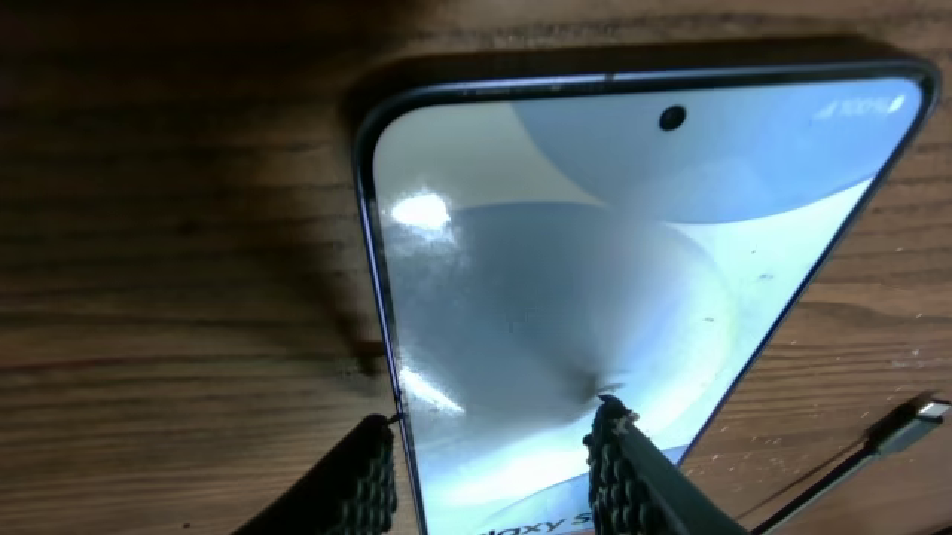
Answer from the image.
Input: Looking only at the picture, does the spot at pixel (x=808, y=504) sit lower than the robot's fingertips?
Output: yep
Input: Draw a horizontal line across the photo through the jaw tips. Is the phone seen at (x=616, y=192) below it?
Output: nope
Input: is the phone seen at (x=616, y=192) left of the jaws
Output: nope
